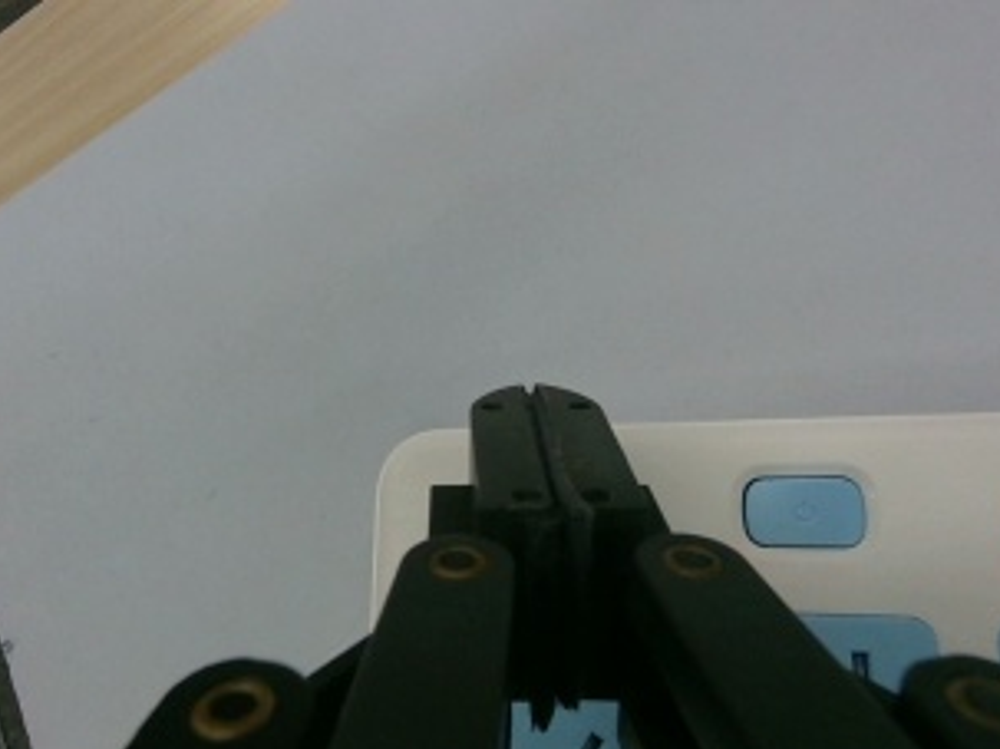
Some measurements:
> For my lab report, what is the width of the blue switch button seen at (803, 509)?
Approximately 1.1 centimetres
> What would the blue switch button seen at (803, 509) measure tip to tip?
Approximately 1.8 centimetres
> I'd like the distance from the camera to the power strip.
Approximately 10.9 centimetres
